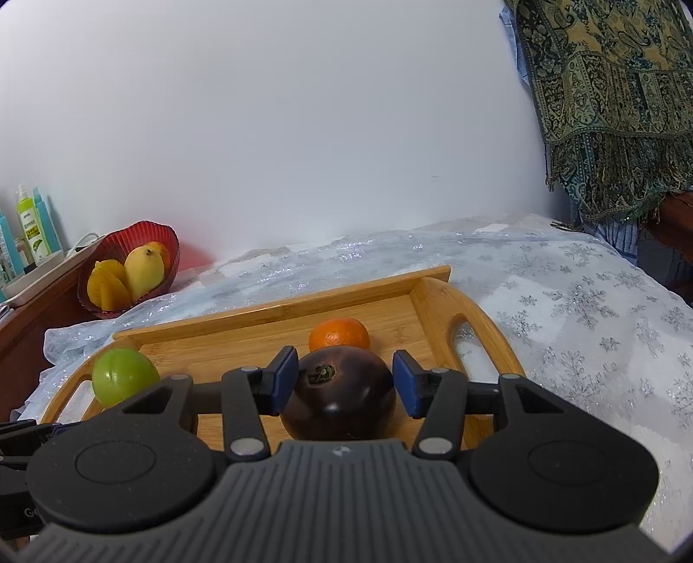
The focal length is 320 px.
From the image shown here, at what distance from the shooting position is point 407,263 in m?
0.391

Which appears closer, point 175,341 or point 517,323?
point 517,323

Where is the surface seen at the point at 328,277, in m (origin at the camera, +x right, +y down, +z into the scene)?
(-0.019, 0.000, 0.398)

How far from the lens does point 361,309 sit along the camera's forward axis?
11.49 inches

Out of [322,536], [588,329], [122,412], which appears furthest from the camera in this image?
[588,329]

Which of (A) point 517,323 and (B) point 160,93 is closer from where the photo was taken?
(A) point 517,323

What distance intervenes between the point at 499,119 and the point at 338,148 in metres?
0.310

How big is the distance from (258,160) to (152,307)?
320mm

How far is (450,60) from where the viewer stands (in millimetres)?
458

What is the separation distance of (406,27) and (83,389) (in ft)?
2.320

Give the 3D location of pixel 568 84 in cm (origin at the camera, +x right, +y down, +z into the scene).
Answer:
(37.9, -32.6, 37.2)

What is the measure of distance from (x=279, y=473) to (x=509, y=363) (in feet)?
0.479

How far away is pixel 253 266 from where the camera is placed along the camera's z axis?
52.4 centimetres

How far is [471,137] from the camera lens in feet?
1.709

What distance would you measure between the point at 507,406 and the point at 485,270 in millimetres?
289

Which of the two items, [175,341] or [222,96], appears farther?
[222,96]

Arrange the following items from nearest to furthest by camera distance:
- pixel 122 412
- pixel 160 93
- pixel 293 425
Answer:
pixel 122 412, pixel 293 425, pixel 160 93

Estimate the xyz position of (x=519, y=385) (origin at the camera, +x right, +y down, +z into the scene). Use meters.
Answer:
(0.052, 0.032, 0.082)

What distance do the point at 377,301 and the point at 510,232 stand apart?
25.8 centimetres

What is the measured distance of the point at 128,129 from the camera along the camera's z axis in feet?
1.673

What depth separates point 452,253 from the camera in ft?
1.275

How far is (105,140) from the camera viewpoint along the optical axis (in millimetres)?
515

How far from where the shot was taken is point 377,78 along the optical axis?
482 millimetres
